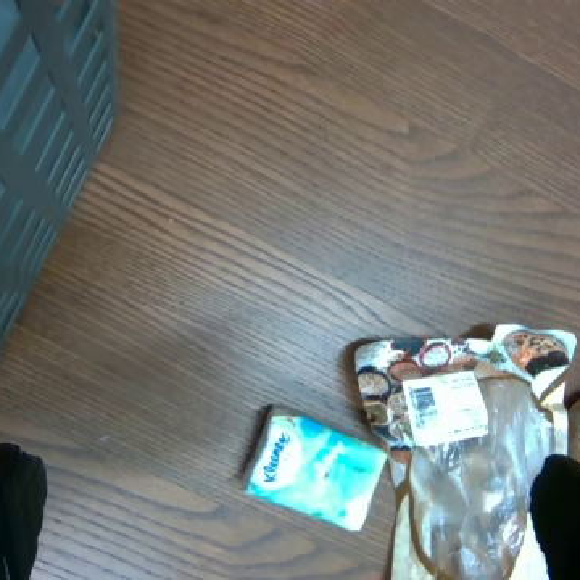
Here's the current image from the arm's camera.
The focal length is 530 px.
(1) What is the 3D position of the glossy teal tissue pack relative to the camera, given as x, y, z in centimeters with axes x forward, y right, z down?
Solution: (30.9, 1.9, 10.4)
